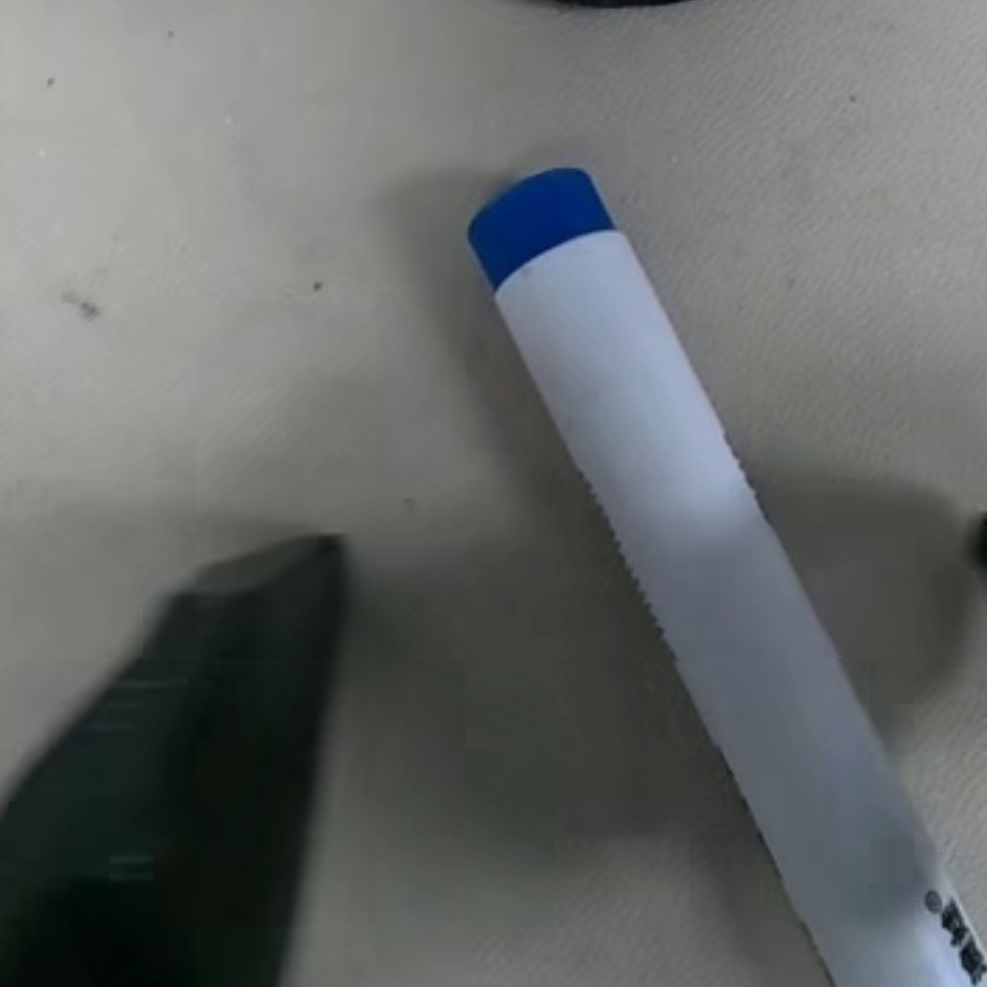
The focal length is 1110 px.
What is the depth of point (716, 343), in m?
0.115
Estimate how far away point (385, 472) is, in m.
0.113
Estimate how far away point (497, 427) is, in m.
0.113
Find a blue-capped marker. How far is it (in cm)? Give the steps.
Location: (595, 337)
Endpoints: (680, 672), (811, 607)
Size in the image = √((811 - 680)² + (672 - 607)²) = 146 px
Actual size ≈ 1.4 cm
Distance from the camera = focal length · actual size / size in the image = 1110 · 1.4 / 146 = 10.6 cm
